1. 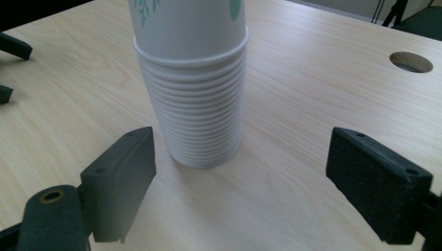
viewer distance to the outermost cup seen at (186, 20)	11 centimetres.
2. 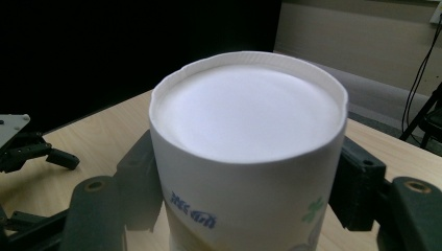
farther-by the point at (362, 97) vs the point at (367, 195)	144 centimetres.
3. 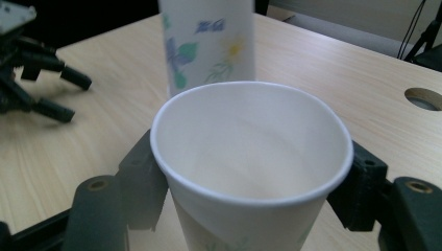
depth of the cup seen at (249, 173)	11 centimetres.
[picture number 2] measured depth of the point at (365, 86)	146 centimetres.
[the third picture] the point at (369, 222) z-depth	7 centimetres.
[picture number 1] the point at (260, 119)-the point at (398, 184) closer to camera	The point at (398, 184).
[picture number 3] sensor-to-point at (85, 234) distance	5 centimetres.
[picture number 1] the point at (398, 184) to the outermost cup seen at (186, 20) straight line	11 centimetres.
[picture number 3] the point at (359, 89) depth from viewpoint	33 centimetres.
